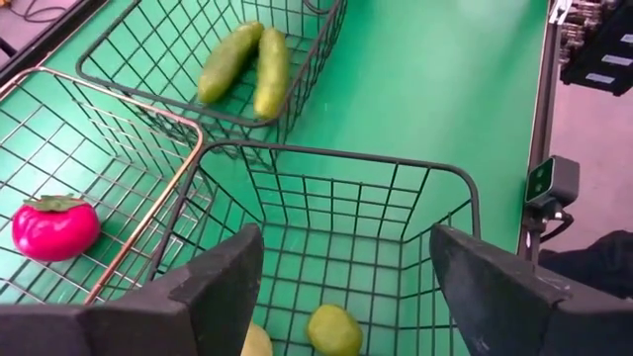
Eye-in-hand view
- If my eyes are on the red tomato seen at (55, 230) and I'm where the camera is, should I glance left or right to spot the yellow-green fruit seen at (334, 332)?
- right
- To grab the red tomato seen at (55, 230), should the gripper head left or right in the camera's view?
- left
